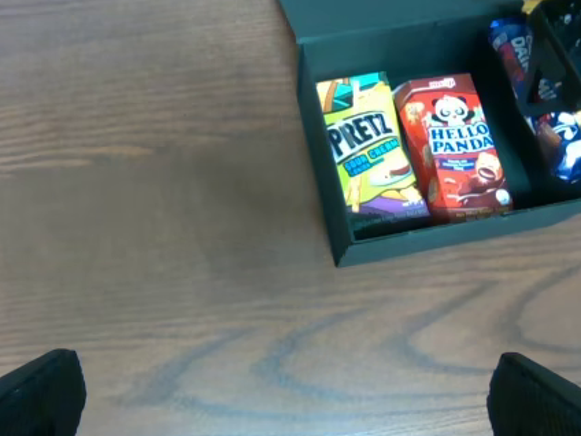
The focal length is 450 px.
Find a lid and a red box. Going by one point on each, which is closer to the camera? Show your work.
Lid: pixel (336, 3), depth ≈ 40.7 cm
Red box: pixel (458, 167), depth ≈ 36.6 cm
Compare the depths: 36.6 < 40.7
Closer: red box
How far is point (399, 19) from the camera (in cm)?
37.9
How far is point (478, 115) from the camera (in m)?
0.383
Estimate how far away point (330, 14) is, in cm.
39.2
